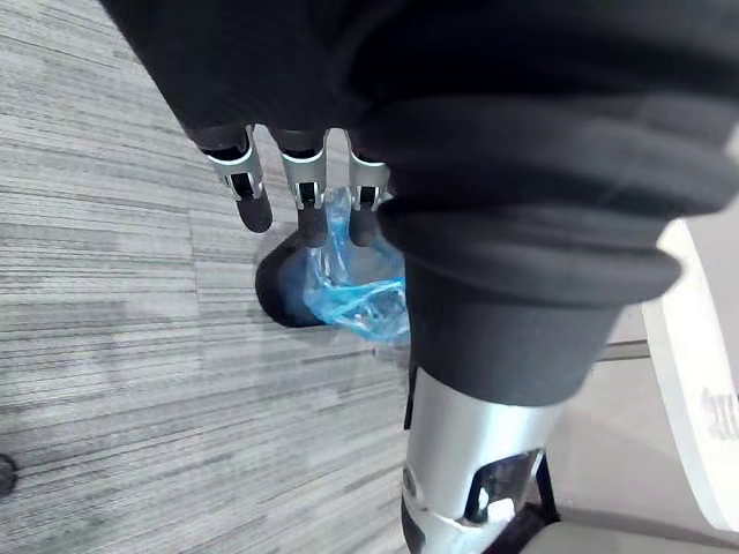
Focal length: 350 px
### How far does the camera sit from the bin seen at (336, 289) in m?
~0.509 m.

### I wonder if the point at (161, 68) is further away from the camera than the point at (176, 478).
No.

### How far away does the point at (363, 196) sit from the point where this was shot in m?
~0.157 m.

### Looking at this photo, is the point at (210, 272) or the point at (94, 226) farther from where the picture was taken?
The point at (210, 272).

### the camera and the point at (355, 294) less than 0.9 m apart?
Yes.

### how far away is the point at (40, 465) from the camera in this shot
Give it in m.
~0.430 m.

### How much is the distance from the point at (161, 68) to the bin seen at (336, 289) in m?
~0.443 m.

